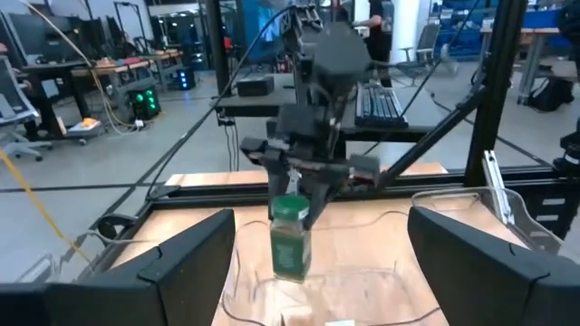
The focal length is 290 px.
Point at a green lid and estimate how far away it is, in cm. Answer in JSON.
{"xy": [291, 205], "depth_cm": 33.5}
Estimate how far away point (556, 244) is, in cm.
47.4
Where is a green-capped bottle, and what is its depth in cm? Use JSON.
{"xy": [288, 234], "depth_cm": 33.4}
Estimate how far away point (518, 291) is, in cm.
6.0
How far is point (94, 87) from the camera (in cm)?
387.9
